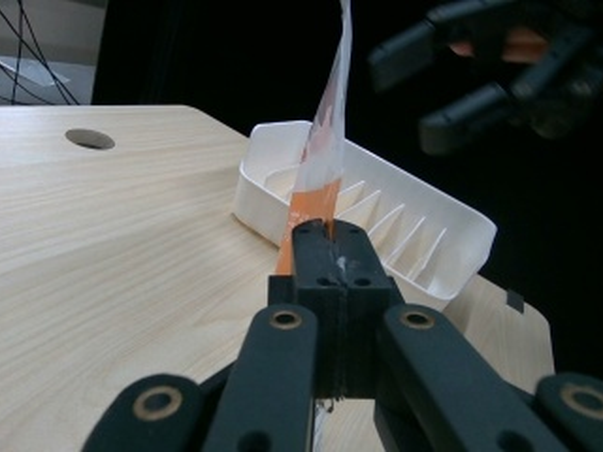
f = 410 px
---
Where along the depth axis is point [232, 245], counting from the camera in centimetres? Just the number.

37.0

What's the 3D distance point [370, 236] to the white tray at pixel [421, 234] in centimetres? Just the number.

6.8

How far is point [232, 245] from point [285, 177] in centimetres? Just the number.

8.3

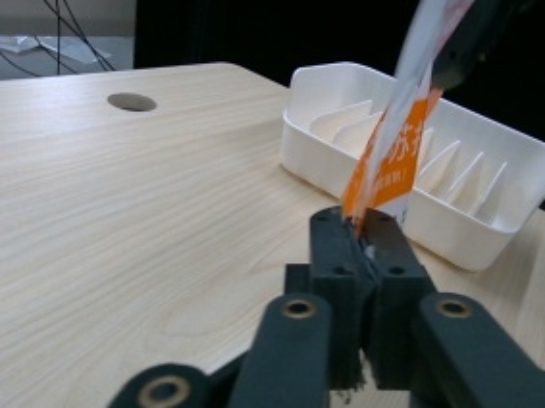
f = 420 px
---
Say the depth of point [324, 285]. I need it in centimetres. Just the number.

7.9

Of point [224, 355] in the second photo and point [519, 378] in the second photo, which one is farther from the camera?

point [224, 355] in the second photo

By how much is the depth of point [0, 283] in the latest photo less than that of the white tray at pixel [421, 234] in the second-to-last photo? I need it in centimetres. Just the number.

19.6

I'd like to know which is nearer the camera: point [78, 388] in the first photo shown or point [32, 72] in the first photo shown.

point [78, 388] in the first photo shown

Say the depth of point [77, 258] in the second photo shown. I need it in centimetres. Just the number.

26.1

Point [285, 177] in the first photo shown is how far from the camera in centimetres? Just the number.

39.5

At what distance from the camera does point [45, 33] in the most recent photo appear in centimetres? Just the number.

149.5

